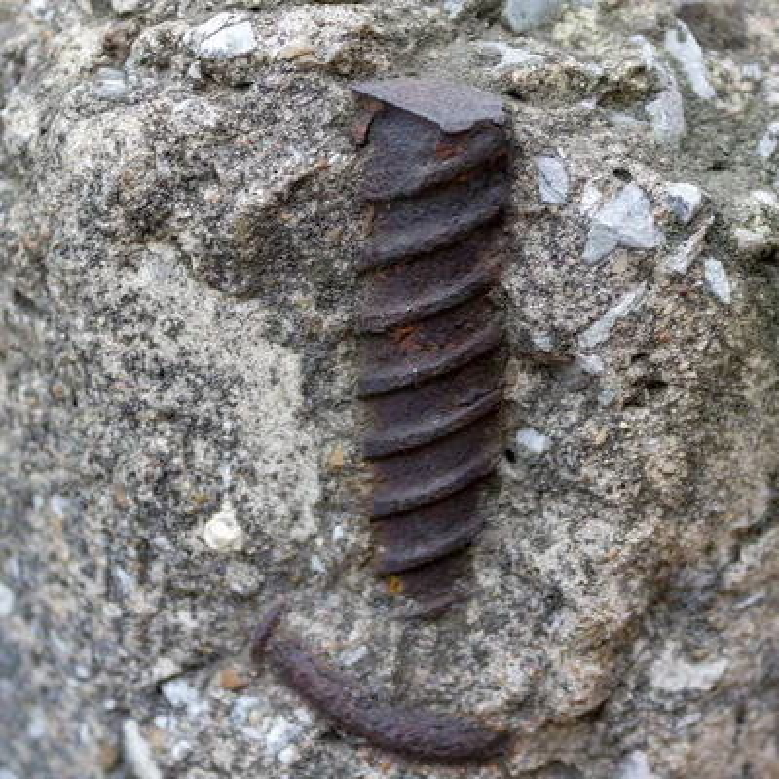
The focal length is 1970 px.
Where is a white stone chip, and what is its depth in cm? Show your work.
Pixel: (665, 98)
Endpoints: (643, 37), (674, 143)
Size in pixels = sqrt((674 - 643)**2 + (143 - 37)**2) = 110 px
True size ~ 1.9 cm
Depth = focal length * true size / size in pixels = 1970 * 1.9 / 110 = 34.0 cm
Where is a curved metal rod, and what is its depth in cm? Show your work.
Pixel: (367, 711)
Endpoints: (252, 643), (503, 756)
Size in pixels = sqrt((503 - 252)**2 + (756 - 643)**2) = 275 px
True size ~ 4.7 cm
Depth = focal length * true size / size in pixels = 1970 * 4.7 / 275 = 33.7 cm
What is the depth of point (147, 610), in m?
0.339
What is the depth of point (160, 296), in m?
0.323
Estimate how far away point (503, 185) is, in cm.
31.8
